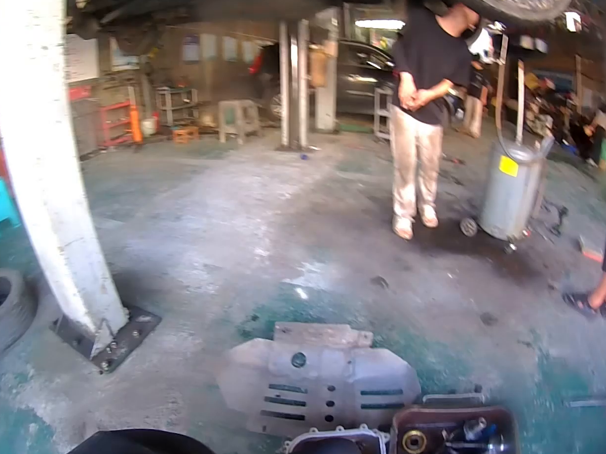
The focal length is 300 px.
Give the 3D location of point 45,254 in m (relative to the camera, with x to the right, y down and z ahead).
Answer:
(-0.875, 0.104, 0.762)

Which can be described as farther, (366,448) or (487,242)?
(487,242)

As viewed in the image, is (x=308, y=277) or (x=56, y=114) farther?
(x=308, y=277)

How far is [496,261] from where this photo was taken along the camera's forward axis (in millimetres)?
1582

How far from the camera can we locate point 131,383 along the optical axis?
2.823 ft

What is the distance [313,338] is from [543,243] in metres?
1.89

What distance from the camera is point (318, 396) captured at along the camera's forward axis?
88.7cm

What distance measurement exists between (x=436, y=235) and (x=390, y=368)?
45.03 inches

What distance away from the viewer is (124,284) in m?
1.33

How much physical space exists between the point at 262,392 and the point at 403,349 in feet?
1.87

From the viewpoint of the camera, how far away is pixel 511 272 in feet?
4.90

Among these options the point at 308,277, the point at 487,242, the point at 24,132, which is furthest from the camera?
the point at 487,242

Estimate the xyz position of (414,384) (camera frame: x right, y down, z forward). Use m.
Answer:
(0.398, 0.543, 0.900)

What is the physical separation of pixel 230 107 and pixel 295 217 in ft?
7.37

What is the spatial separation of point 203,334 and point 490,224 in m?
1.80

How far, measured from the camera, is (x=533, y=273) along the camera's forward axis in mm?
1469

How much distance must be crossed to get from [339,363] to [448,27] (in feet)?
5.49

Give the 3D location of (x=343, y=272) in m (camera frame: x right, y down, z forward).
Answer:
(0.210, 0.234, 1.537)

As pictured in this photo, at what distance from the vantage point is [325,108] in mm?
4088

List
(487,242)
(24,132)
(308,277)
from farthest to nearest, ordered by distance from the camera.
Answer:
(487,242), (308,277), (24,132)

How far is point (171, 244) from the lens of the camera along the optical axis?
5.409ft

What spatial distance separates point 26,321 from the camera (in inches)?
34.00
